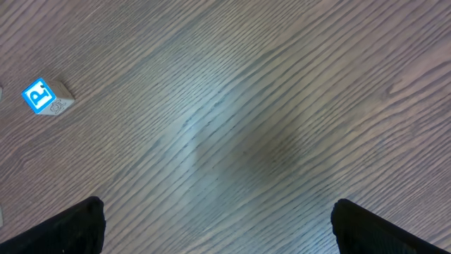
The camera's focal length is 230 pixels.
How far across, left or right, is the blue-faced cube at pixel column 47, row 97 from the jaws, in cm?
left: 19.4 cm
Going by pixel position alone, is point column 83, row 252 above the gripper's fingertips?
no
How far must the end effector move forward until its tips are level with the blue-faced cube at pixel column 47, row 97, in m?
0.166 m
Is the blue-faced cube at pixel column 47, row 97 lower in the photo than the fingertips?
no
